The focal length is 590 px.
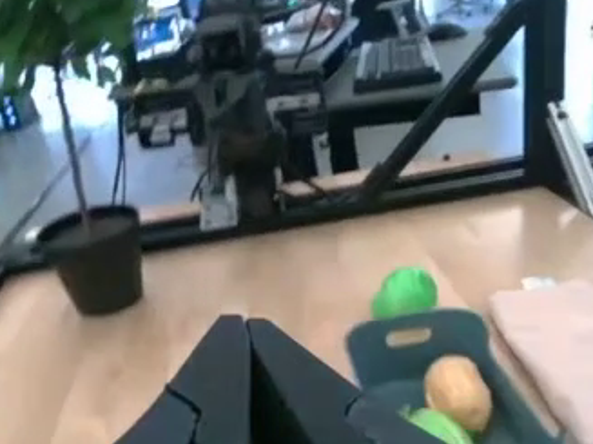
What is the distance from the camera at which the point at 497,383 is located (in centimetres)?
43.4

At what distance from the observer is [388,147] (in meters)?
1.162

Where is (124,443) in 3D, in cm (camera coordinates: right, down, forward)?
(-1.9, 2.4, 6.0)

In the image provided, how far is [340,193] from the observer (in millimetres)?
838

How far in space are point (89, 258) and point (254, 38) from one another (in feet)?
0.929

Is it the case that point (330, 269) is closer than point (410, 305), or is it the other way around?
point (410, 305)

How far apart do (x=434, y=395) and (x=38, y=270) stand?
1.903ft

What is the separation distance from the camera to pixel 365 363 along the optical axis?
468mm

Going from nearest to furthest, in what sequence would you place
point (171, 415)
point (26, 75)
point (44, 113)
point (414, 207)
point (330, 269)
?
point (171, 415)
point (26, 75)
point (330, 269)
point (414, 207)
point (44, 113)

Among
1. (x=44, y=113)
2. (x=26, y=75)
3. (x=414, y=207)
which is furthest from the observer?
(x=44, y=113)

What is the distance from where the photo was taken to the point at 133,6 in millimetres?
551

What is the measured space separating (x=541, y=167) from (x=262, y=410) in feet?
2.613

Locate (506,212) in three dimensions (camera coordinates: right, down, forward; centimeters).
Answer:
(25.0, -1.0, 76.5)

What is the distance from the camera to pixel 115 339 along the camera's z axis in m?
0.593

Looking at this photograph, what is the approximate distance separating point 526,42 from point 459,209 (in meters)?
0.211

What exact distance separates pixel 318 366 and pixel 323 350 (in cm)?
46.5

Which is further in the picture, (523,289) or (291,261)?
(291,261)

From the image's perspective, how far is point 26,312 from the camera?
672 mm

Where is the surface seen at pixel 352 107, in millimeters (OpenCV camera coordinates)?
(100, -215, 1152)

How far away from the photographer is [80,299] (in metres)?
0.635

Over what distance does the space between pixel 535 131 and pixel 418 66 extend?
41.9cm

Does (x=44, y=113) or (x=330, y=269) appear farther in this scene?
(x=44, y=113)

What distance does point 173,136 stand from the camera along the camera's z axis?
598mm
